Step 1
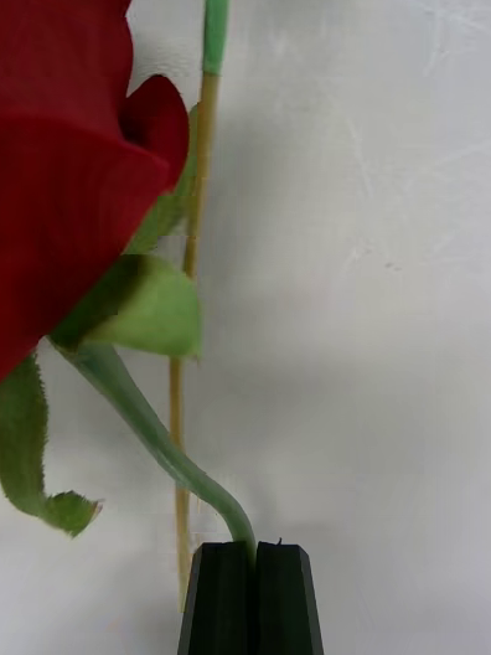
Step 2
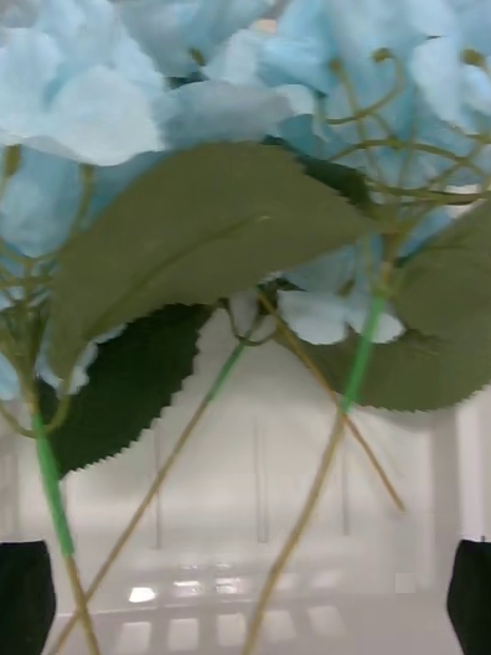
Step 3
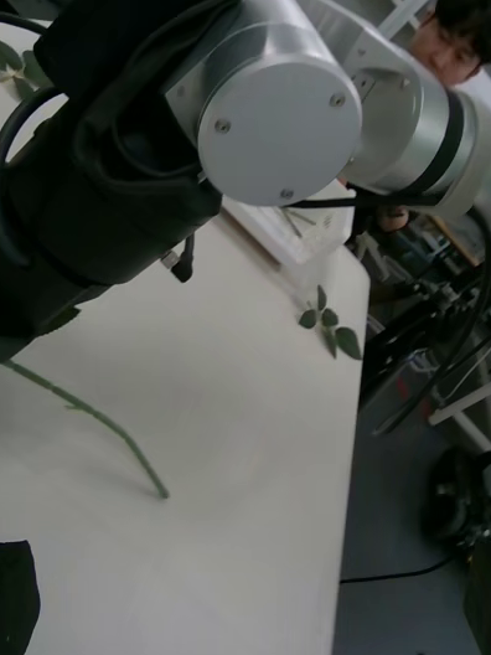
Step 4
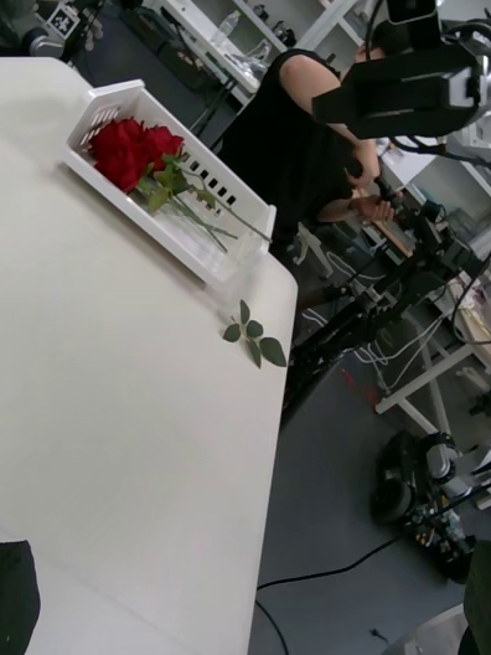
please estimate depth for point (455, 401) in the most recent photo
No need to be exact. It's 3976 millimeters away.
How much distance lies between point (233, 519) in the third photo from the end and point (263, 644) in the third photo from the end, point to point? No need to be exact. 62 millimeters
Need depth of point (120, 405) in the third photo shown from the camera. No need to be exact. Its depth is about 412 millimeters.
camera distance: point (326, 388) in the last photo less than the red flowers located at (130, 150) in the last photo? No.
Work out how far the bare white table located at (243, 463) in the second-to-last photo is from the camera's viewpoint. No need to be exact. It's about 472 millimeters away.
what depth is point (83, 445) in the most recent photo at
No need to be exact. Point (83, 445) in the most recent photo sits about 475 millimeters away.
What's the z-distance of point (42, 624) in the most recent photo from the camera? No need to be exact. Close to 359 millimeters.
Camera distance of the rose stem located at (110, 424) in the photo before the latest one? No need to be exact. Roughly 364 millimeters from the viewpoint.
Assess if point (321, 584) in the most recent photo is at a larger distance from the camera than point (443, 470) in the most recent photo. No.
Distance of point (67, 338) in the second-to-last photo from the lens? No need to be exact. Around 414 millimeters.
